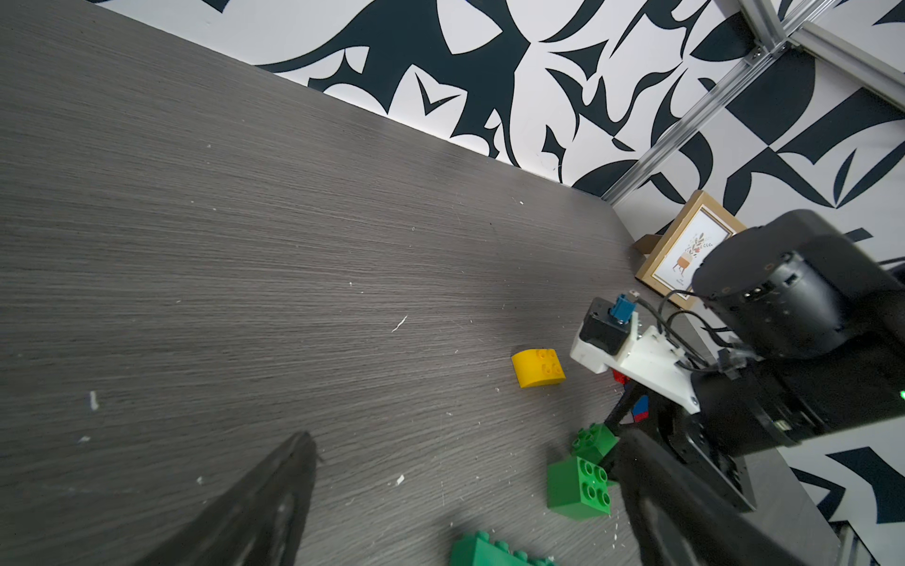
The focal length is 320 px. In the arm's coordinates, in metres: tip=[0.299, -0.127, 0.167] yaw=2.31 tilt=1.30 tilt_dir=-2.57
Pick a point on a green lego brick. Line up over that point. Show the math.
Green lego brick: pixel (576, 480)
Spot straight below the gripper: (331, 530)
Offset right in the image ≈ 0.179 m
Offset up in the image ≈ 0.039 m
Image right, in the arm's axes = (cos(yaw), sin(yaw)) = (cos(2.31), sin(2.31)) = (-0.674, 0.739)
Image up, in the arm's axes = (-sin(yaw), cos(yaw)) = (-0.739, -0.674)
Move = offset right * image right + offset up * image up = 0.179 * (-0.674, 0.739) + 0.039 * (-0.739, -0.674) = (-0.149, 0.106) m
Target = tip + move = (0.299, -0.127) + (-0.149, 0.106) = (0.150, -0.021) m
Length of the move = sqrt((-0.149)^2 + 0.106^2) = 0.183 m
Already lined up (within 0.02 m)? 0.183 >= 0.02, so no
